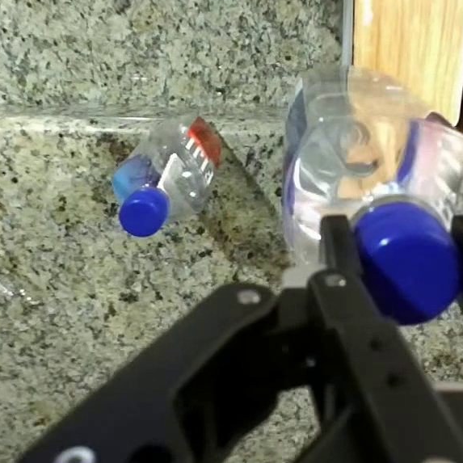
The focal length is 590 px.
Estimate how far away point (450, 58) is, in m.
0.48
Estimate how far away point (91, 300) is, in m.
0.63
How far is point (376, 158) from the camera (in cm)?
18.6
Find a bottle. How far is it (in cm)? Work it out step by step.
Pixel: (163, 174)
Edge pixels: (136, 149), (201, 208)
Span in pixels = √((201 − 136)² + (208 − 149)²) = 88 px
Physical span ≈ 6.8 cm
Depth = focal length × physical span ÷ span in pixels = 590 × 6.8 ÷ 88 = 45.6 cm
